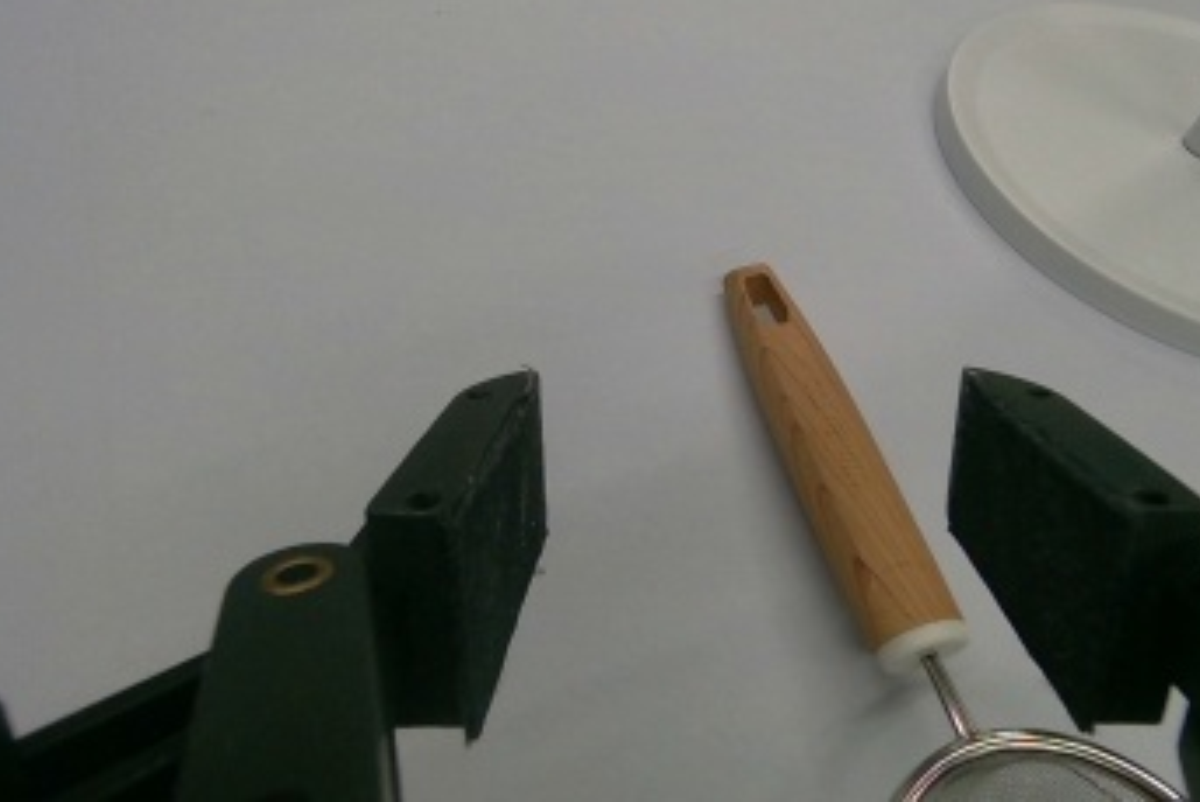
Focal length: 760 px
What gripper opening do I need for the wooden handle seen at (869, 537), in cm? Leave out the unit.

2.1

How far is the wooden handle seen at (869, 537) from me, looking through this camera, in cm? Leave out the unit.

16.2

